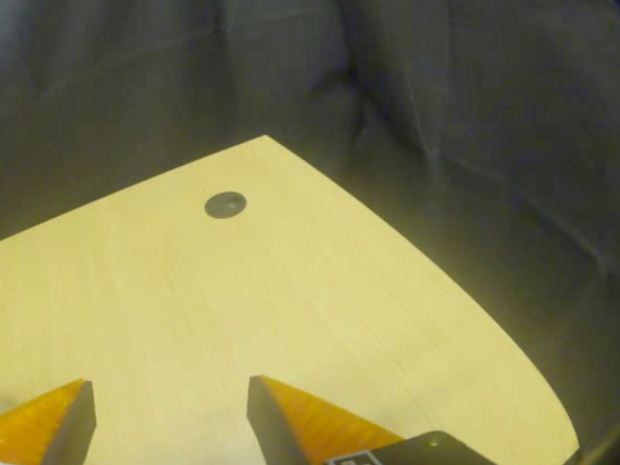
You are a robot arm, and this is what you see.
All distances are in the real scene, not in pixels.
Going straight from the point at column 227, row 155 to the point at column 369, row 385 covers 44 cm.
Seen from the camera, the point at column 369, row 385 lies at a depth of 25 cm.
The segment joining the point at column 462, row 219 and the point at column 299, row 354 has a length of 33 cm.
